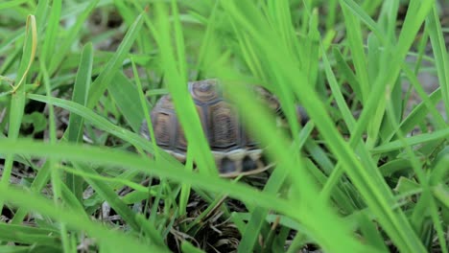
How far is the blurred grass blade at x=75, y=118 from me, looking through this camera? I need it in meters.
Looks like 0.407 meters.

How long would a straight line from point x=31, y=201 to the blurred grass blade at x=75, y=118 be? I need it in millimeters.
Close to 126 millimeters.

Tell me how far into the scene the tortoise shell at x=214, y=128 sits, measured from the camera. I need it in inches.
18.5 inches or so.

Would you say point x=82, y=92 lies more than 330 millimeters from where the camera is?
yes

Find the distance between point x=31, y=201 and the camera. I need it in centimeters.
Close to 28.3 centimeters.

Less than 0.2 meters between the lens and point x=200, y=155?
no

